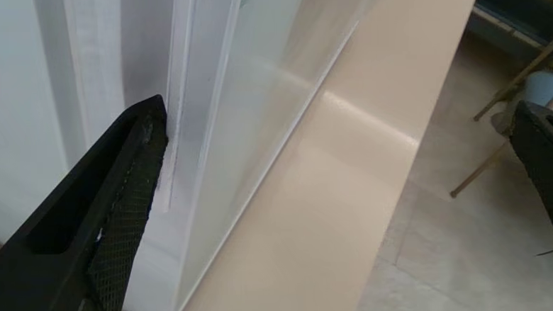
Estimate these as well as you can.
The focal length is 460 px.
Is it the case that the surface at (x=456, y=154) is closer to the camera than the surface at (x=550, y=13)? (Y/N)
Y.

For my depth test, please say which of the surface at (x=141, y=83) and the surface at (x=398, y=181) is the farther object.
The surface at (x=398, y=181).

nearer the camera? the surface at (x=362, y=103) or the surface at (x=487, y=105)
The surface at (x=362, y=103).

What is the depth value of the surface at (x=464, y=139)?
1.7 meters.

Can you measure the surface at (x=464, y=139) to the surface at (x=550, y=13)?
0.8 meters.

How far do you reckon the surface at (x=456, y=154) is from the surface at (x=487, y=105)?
0.4 meters.

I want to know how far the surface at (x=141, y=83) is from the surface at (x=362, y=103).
0.4 meters.

